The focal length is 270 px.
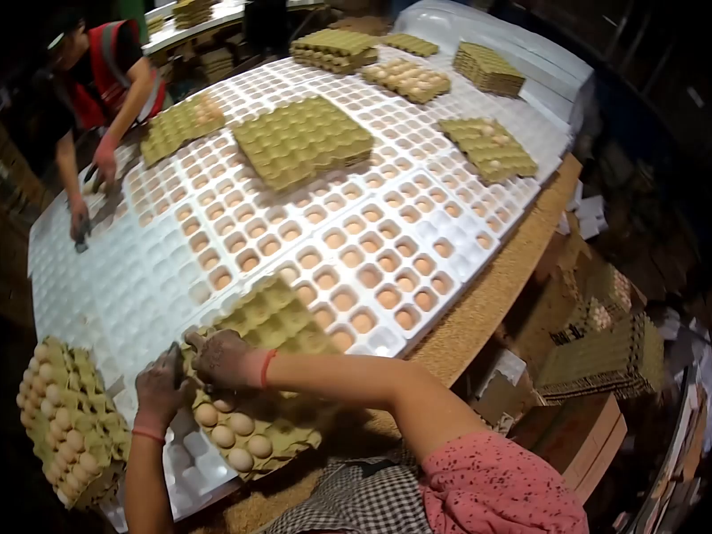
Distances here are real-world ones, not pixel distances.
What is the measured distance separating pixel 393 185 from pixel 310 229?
0.244m

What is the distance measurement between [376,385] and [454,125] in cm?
82.6

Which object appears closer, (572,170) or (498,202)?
(498,202)

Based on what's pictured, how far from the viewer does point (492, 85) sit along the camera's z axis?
977 millimetres

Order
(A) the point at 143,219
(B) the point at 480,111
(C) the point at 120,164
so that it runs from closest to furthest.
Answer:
(A) the point at 143,219 → (C) the point at 120,164 → (B) the point at 480,111

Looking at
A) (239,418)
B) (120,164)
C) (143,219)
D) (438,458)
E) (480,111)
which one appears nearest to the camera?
(438,458)

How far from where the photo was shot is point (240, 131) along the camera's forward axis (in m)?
0.612

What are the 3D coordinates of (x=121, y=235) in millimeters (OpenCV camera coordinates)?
(-617, -80, 520)

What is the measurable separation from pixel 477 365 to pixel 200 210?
1365 millimetres

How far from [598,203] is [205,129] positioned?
8.522ft

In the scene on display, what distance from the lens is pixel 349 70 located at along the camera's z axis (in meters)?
0.894

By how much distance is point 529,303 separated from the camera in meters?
1.507

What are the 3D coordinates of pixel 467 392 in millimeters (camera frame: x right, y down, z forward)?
(569, 645, 1208)

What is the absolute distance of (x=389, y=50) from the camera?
1.116 m

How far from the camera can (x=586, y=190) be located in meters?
1.585

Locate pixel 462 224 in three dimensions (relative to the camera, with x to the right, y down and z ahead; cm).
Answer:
(26.4, -10.6, 64.0)

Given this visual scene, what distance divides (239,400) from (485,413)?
1219 mm

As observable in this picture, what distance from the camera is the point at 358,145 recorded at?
627 millimetres

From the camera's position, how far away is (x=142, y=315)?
45.7 centimetres

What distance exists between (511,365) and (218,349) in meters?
1.400

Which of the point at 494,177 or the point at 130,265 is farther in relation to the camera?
the point at 494,177

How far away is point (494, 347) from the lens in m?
1.262

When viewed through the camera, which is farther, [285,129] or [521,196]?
[521,196]
